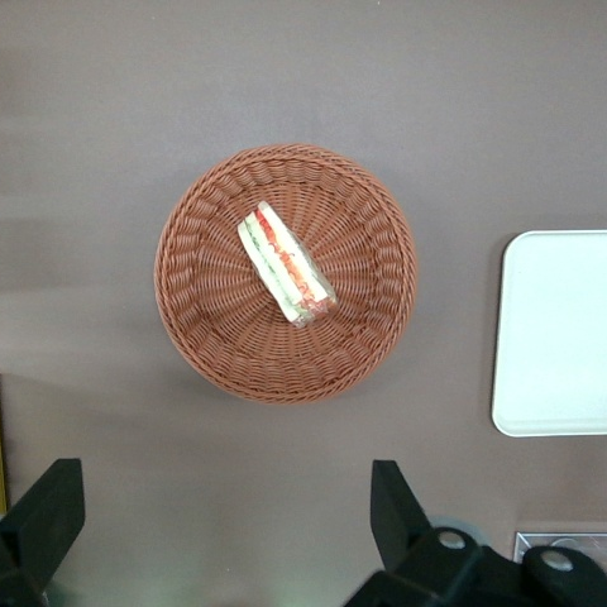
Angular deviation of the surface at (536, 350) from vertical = 90°
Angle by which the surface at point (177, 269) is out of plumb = 32°
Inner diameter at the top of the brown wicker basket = 27.4 cm
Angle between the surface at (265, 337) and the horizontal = 1°
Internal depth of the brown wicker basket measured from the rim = 4.7 cm
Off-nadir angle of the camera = 11°
